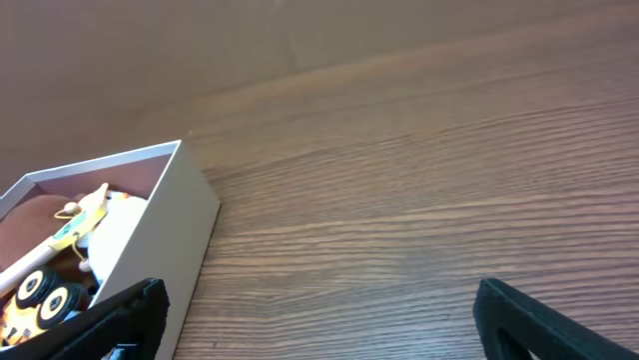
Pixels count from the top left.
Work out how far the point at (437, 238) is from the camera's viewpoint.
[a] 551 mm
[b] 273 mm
b
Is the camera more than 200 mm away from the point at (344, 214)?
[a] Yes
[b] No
a
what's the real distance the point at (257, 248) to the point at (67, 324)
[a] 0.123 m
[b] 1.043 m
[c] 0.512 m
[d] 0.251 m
d
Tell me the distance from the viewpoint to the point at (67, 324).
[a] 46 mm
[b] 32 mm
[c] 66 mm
c
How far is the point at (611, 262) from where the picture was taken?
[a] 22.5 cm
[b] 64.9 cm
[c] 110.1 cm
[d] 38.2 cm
a
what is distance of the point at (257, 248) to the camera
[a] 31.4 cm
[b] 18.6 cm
a
